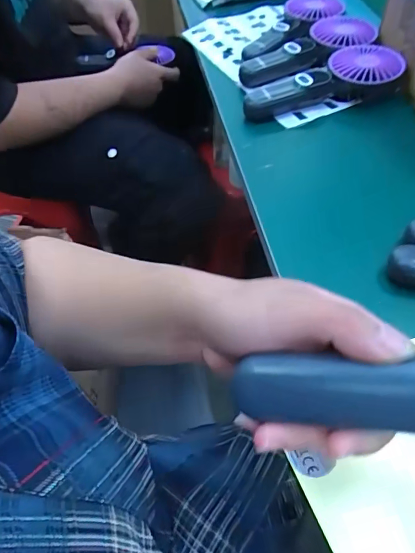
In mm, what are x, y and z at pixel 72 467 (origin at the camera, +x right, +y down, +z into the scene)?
(-62, 87, 185)

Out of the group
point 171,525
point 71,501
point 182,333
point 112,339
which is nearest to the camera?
point 71,501

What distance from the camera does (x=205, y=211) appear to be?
0.77 meters

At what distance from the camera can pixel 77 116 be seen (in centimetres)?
71.1

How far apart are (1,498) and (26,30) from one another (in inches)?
28.59

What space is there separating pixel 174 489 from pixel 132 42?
758 mm

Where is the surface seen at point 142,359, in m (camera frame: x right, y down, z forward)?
(-0.047, 0.060, 0.291)

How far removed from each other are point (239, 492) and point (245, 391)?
20.6 cm

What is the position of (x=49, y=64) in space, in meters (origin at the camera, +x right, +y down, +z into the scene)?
(-0.280, -0.376, 0.719)

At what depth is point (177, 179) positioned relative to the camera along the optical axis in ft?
2.27

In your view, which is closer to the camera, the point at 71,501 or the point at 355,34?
the point at 71,501

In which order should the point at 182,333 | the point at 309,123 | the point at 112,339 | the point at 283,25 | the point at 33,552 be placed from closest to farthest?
the point at 33,552, the point at 182,333, the point at 112,339, the point at 309,123, the point at 283,25

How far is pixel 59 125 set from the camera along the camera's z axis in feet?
2.29

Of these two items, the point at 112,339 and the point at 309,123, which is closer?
the point at 112,339

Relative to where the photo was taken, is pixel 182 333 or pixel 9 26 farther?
pixel 9 26

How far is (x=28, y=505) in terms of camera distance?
16.0 centimetres

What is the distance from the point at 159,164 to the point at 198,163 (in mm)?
71

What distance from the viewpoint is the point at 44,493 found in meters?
0.17

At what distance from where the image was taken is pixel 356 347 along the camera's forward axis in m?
0.18

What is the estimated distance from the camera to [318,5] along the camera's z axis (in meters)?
0.55

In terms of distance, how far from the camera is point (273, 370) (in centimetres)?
19.5

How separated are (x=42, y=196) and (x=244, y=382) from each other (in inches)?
27.51

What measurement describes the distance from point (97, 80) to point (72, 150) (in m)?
0.13
